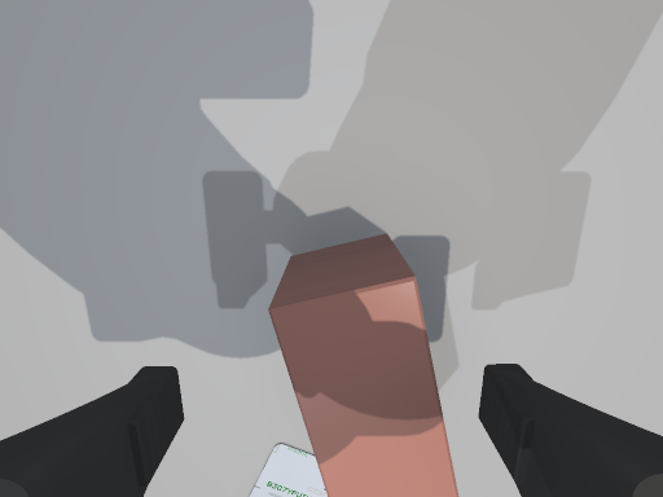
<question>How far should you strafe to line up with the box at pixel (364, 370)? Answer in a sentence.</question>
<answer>The side-to-side move that centers the gripper on the box is 0.008 metres to the right.</answer>
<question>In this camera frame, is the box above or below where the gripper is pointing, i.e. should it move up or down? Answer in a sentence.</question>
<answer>In the camera picture, the vertical way to aim at the box is up.</answer>
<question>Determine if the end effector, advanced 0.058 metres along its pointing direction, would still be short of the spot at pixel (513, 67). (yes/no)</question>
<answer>no</answer>
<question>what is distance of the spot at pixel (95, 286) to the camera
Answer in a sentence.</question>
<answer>The range from the camera to the spot at pixel (95, 286) is 0.134 metres.</answer>
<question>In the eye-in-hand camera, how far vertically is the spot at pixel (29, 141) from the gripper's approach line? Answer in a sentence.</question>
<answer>Looking through the wrist camera, the vertical separation between the gripper's forward line and the spot at pixel (29, 141) is 0.070 metres up.</answer>
